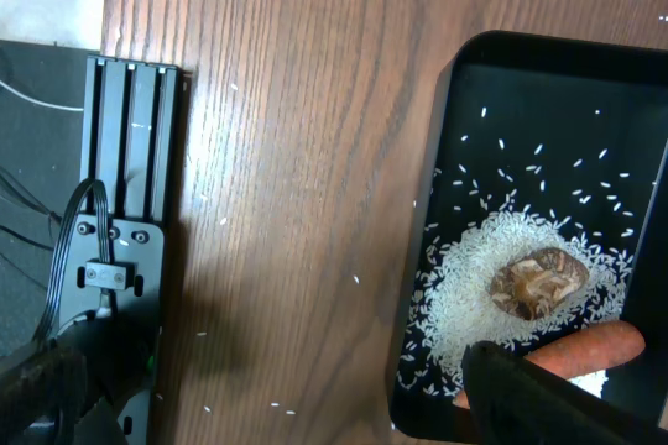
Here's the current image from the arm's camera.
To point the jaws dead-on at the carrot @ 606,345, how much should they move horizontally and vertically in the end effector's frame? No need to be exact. The gripper should go 9 inches right and 5 inches down.
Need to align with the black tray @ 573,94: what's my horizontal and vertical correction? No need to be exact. Right by 8 inches, up by 1 inch.
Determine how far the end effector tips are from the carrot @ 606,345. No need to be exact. 12 inches.
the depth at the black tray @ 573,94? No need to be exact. 11 inches.
